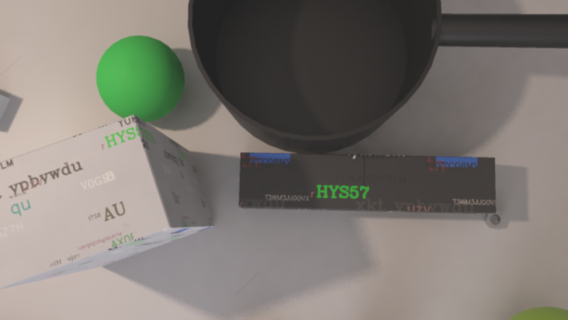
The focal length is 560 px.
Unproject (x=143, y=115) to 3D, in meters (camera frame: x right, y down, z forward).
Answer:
(-0.105, -0.034, 0.419)

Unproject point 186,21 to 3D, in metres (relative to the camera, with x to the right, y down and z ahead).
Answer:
(-0.083, -0.117, 0.474)

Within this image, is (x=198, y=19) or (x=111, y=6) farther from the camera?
(x=111, y=6)

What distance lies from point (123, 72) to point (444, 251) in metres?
0.283

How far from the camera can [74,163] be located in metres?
0.303

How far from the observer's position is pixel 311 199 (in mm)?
416

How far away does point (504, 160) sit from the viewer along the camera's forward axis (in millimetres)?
454

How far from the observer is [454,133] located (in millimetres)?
458

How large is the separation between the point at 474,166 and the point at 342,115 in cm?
11.1

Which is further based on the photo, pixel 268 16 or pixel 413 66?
pixel 268 16

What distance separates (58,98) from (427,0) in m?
0.306

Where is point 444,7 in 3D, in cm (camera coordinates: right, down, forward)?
(13.5, -12.8, 47.0)

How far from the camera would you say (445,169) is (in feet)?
1.364

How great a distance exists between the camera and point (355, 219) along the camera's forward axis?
0.452m

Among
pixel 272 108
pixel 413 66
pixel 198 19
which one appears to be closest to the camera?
pixel 198 19

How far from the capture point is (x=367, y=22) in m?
0.466

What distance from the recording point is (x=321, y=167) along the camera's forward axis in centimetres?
41.8

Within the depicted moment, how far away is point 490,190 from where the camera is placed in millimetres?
413

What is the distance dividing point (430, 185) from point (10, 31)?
0.371 meters

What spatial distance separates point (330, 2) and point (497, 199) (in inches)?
8.34

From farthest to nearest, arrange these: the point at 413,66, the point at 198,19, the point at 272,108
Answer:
the point at 272,108 > the point at 413,66 > the point at 198,19

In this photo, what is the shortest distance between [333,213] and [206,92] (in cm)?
14.5
